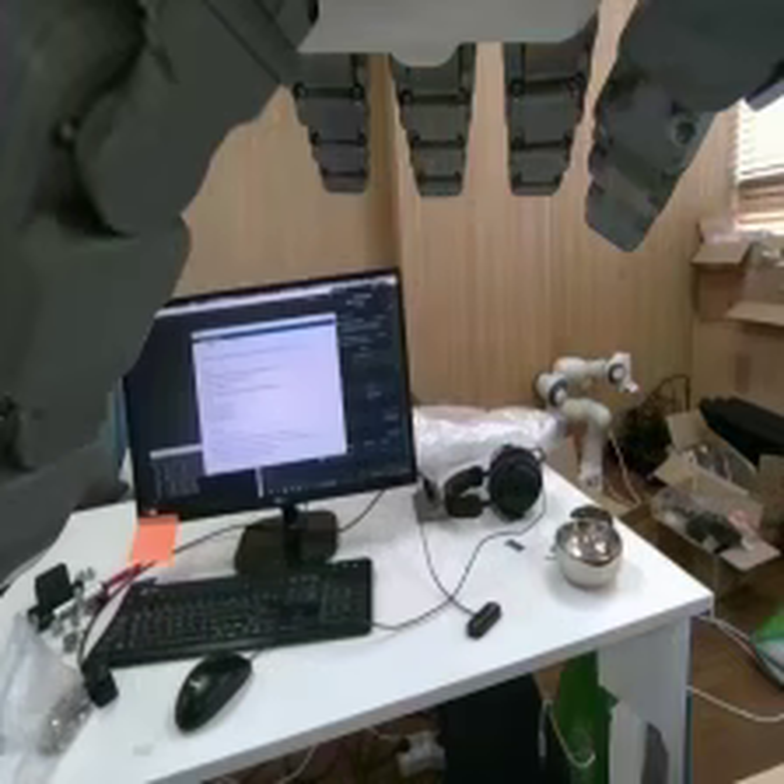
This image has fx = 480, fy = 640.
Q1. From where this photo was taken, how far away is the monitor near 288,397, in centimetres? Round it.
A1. 93 cm

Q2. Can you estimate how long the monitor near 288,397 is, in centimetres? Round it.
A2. 53 cm

